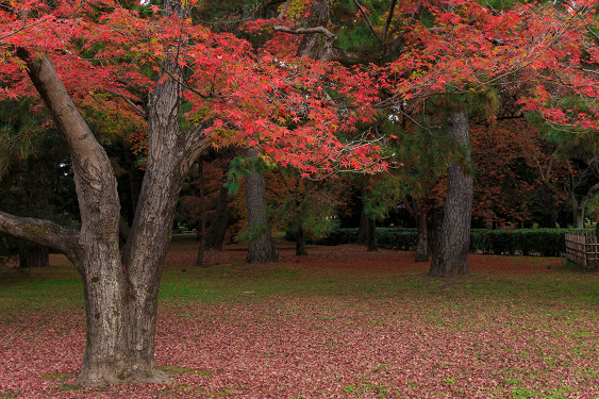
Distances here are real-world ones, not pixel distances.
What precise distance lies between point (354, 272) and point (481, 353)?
9504 millimetres

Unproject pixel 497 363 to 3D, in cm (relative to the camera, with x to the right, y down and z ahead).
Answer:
(198, 164, 635)

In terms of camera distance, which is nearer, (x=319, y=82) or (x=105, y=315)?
(x=105, y=315)

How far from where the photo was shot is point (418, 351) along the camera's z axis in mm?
6922

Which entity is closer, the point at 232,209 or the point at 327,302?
the point at 327,302

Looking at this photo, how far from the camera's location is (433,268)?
1385 cm

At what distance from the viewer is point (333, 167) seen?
306 inches

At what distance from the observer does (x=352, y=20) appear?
11.9 meters

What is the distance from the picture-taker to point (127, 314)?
563 centimetres

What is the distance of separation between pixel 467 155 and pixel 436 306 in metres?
3.62

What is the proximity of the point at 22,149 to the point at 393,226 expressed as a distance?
2441cm

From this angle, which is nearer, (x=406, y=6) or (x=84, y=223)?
(x=84, y=223)

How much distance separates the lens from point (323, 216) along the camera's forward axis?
48.2 ft

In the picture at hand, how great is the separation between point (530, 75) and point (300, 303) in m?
5.16

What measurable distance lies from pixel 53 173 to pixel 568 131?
41.8 ft

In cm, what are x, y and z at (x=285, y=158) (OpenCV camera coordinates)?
(-13, -37, 551)

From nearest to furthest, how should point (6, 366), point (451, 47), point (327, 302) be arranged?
1. point (6, 366)
2. point (451, 47)
3. point (327, 302)

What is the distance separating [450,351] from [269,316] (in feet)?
10.7

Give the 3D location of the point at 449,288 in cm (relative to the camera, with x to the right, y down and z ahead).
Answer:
(285, 170, 1197)

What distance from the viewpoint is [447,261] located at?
13.6 meters

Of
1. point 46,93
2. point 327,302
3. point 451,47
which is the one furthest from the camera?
point 327,302

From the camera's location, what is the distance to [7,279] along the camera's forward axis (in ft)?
52.0

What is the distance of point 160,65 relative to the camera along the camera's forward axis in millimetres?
5589
